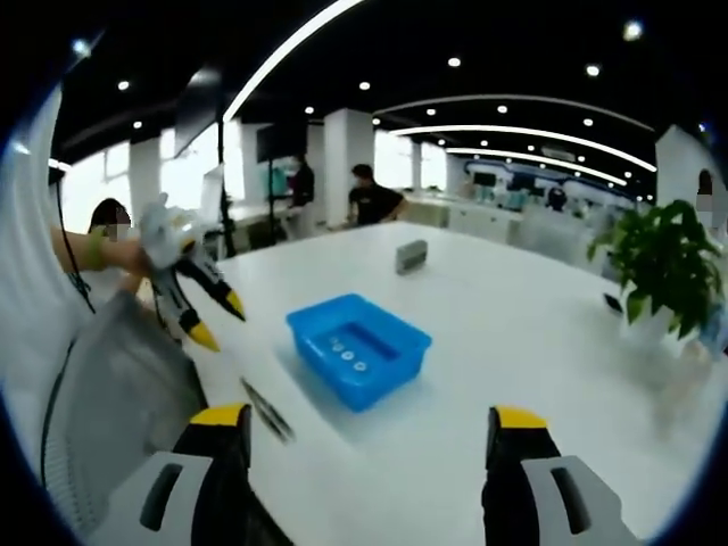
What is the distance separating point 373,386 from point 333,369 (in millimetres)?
46

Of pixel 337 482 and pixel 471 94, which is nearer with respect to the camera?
pixel 337 482

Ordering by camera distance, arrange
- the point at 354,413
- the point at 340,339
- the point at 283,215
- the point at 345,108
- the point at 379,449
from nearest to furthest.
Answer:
the point at 379,449 < the point at 354,413 < the point at 340,339 < the point at 283,215 < the point at 345,108

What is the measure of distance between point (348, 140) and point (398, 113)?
57.62 inches

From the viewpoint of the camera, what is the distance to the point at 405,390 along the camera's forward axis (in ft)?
0.904

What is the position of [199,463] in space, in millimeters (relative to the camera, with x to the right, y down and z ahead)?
(-77, 80, 68)

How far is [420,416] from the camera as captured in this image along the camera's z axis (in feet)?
0.782

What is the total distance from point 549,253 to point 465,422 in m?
1.485

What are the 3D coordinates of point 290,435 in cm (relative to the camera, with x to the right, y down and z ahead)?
(-8.1, 15.3, 21.2)

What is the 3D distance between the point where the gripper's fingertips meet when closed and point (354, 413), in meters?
0.143

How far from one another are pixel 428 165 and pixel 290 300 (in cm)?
613.5

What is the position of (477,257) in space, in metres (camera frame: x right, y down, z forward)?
(0.378, -0.110, 0.768)

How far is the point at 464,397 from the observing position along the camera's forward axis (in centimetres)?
25.8

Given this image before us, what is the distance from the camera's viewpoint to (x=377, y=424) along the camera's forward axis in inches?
9.04

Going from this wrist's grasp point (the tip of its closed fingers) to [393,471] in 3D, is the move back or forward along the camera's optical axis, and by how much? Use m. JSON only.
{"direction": "forward", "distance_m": 0.052}

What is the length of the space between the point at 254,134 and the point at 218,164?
3.515 m

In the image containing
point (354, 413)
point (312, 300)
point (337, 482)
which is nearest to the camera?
point (337, 482)

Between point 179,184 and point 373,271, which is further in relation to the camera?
point 179,184

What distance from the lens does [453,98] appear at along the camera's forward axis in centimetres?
260.2

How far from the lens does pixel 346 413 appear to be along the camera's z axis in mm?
243

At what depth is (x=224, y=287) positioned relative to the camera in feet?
0.974

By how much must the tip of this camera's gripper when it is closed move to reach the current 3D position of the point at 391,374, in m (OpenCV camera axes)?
(0.022, 0.030, 0.121)

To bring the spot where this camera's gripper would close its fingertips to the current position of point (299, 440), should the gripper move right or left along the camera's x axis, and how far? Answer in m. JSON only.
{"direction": "left", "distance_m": 0.074}

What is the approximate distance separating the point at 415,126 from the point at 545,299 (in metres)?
5.248

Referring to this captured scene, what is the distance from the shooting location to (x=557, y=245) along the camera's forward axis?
3.779 feet

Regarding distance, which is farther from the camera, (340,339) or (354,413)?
(340,339)

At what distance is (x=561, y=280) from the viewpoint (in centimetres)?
60.2
